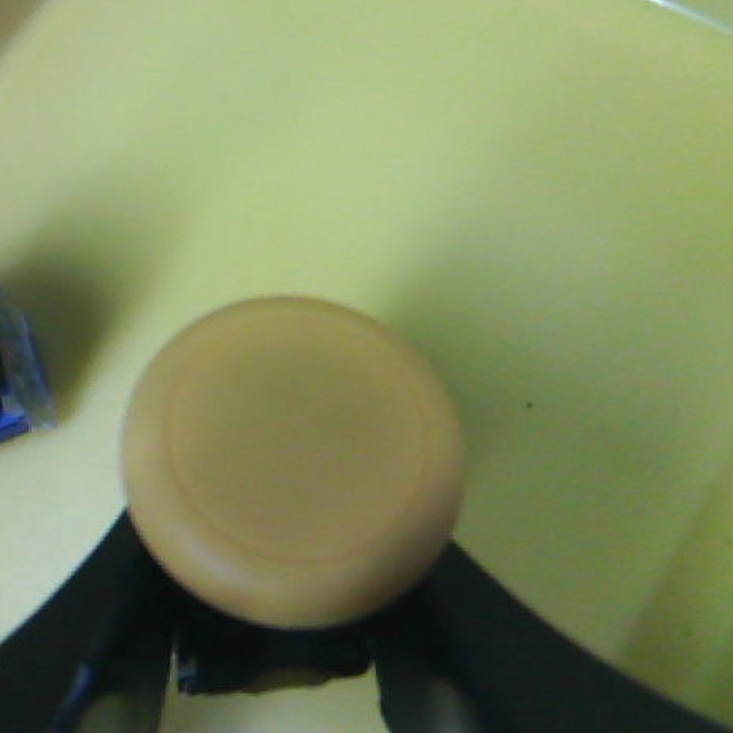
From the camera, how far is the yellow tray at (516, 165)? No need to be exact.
It's 7 in away.
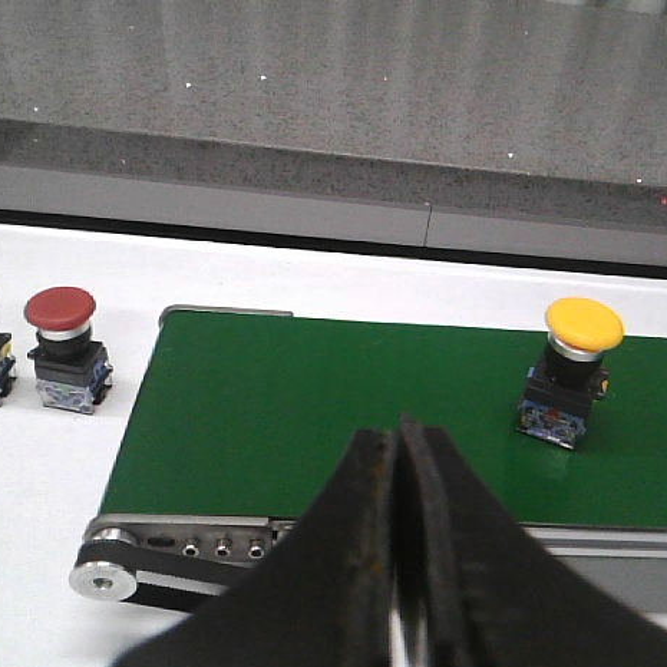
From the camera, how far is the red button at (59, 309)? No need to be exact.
It's 16 in away.
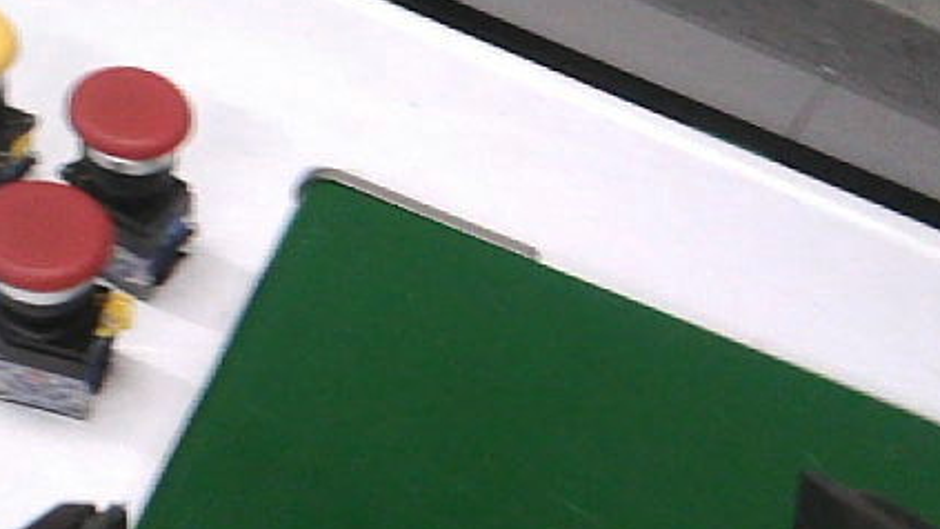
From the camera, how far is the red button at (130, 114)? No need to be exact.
It's 13 in away.
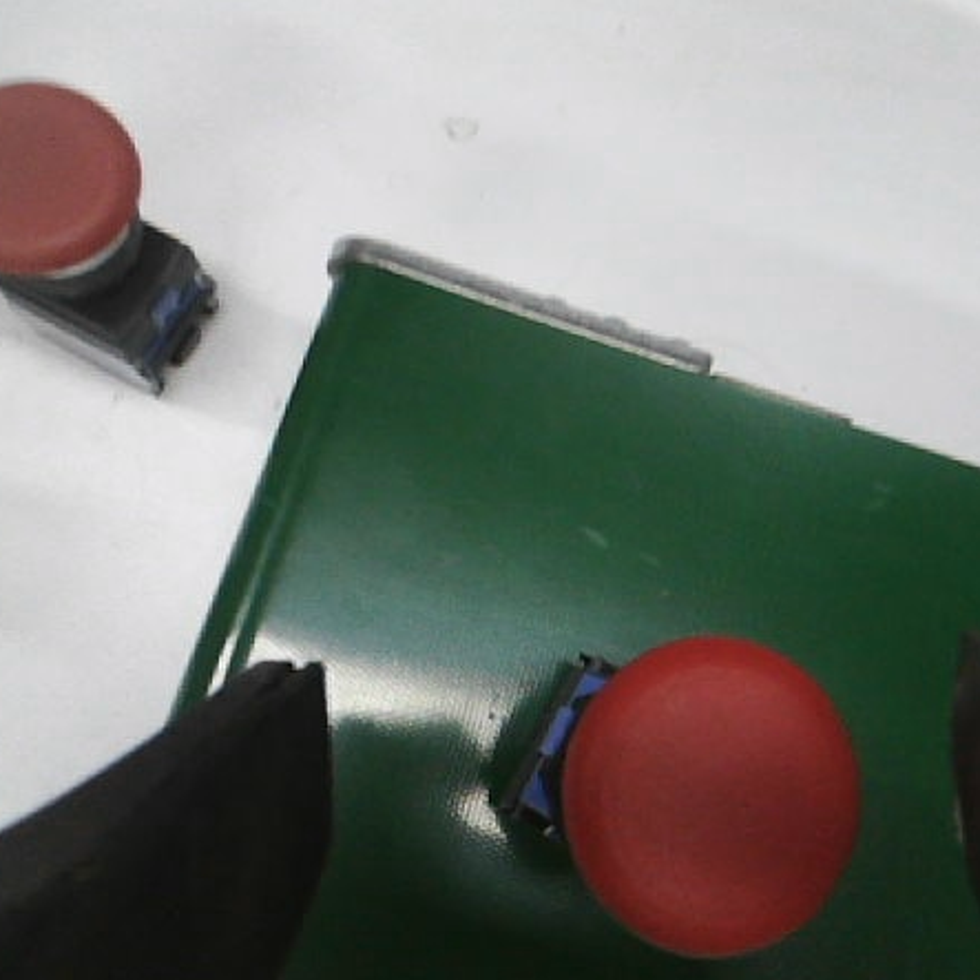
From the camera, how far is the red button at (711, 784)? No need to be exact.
It's 5 in away.
